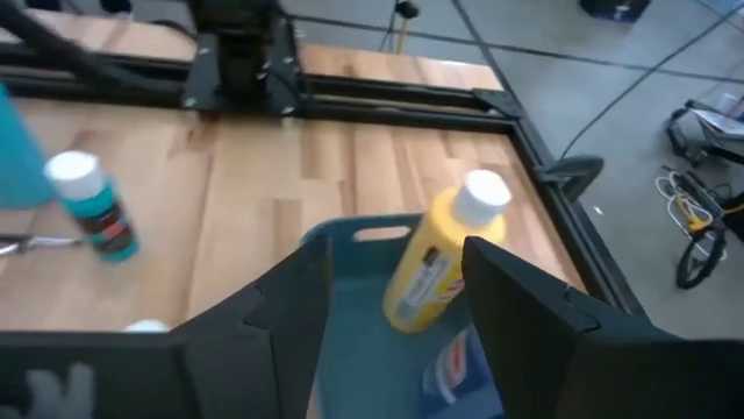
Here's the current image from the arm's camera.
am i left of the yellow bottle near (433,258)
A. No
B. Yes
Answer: B
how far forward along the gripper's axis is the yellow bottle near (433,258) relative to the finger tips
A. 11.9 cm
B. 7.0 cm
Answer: A
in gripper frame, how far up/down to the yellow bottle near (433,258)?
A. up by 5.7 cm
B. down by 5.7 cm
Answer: B
